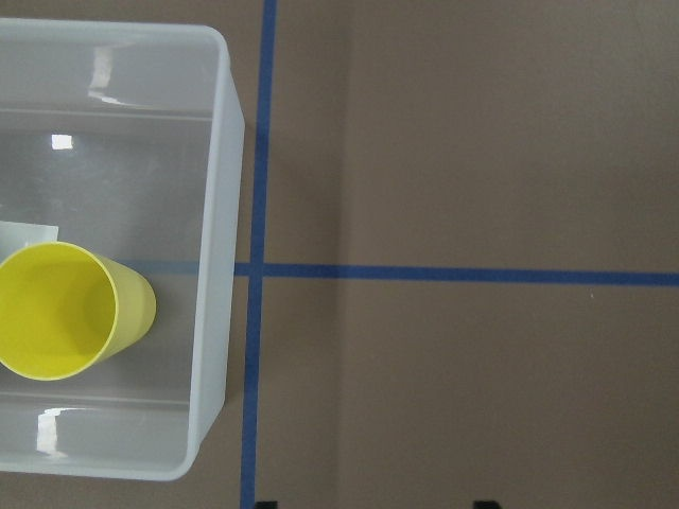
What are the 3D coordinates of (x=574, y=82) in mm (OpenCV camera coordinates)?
(173, -130, 364)

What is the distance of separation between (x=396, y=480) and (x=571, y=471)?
0.401 feet

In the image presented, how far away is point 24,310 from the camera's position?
0.951ft

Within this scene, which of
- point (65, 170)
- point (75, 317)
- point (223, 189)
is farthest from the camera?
point (65, 170)

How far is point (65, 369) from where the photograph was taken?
277 mm

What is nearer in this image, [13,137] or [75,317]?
[75,317]

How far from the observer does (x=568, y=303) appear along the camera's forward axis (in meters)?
0.352

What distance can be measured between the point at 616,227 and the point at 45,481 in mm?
443

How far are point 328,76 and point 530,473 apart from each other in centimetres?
31.7

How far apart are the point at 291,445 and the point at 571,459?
196 millimetres

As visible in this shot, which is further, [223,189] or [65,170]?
[65,170]

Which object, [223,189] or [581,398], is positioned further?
[581,398]

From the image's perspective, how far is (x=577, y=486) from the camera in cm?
34.2

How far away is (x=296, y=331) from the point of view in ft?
1.144

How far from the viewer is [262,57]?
36.3 centimetres

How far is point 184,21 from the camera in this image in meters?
0.365

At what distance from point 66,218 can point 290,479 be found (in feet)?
0.797

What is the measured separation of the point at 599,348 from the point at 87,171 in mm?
387

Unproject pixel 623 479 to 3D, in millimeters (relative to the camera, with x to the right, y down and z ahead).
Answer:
(198, 155, 343)

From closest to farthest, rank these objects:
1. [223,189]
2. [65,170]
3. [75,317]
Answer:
[223,189], [75,317], [65,170]

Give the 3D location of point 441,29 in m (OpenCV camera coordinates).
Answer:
(0.076, -0.170, 0.366)

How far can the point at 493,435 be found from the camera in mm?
344

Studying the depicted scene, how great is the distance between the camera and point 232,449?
13.49 inches
